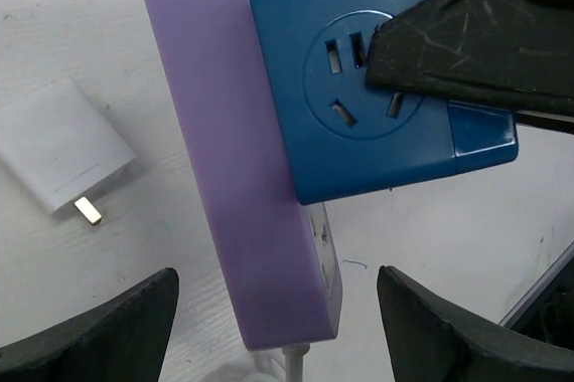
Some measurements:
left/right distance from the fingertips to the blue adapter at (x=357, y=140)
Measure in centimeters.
right 2.3
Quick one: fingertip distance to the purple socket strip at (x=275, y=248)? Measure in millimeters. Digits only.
32
